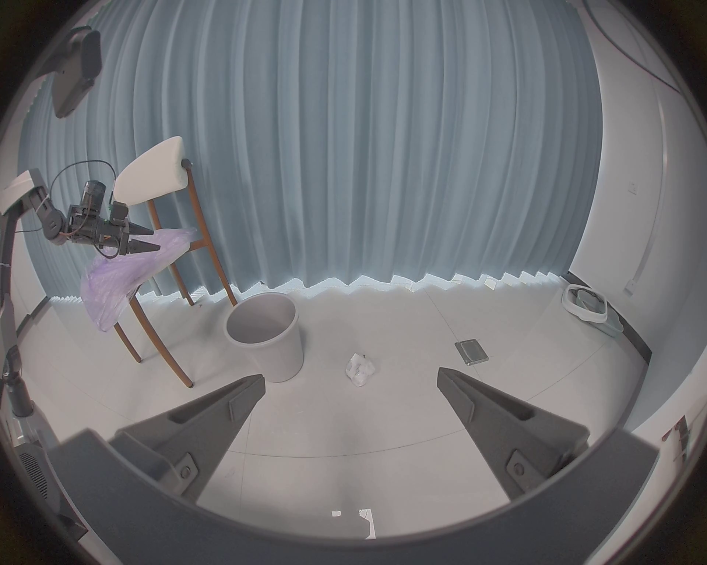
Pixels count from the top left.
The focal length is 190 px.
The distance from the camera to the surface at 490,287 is 101 centimetres.
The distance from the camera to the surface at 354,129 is 57 centimetres.
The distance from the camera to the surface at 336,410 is 49 centimetres.
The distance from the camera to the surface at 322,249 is 89 centimetres.
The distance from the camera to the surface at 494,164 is 65 centimetres.
